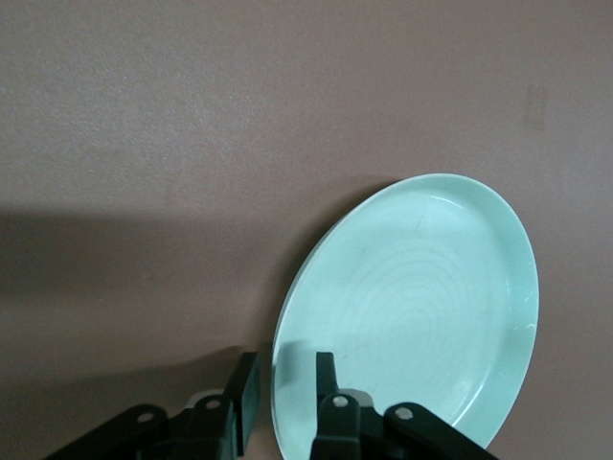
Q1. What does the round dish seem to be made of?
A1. It seems to be made of smooth, glossy plastic or glazed ceramic.

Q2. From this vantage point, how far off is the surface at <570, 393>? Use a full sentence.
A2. The z-distance from the camera to the surface at <570, 393> is 30.4 cm.

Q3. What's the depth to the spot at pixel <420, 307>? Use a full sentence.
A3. Measured from the camera, the spot at pixel <420, 307> is 21.0 cm away.

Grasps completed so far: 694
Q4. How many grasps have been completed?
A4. 694 grasps

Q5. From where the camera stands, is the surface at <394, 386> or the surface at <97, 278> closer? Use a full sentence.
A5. Of the surface at <97, 278> and the surface at <394, 386>, the one nearer the lens is the surface at <97, 278>.

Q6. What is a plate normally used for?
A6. It is used for holding and serving food.

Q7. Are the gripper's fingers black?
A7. Yes, they are black.

